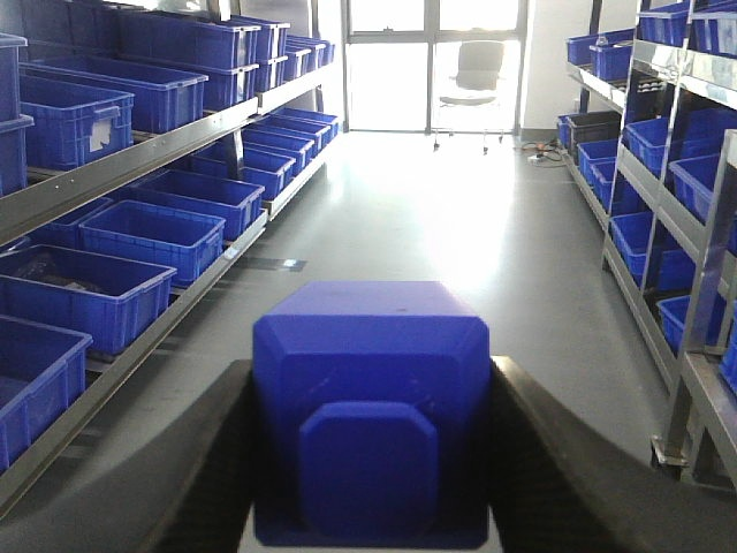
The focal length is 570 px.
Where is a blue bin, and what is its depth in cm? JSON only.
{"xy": [238, 210], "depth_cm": 241.0}
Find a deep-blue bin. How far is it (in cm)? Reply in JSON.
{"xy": [31, 386], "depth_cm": 124.4}
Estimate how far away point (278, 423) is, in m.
0.100
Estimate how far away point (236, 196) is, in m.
2.724
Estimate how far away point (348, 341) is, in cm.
9.8
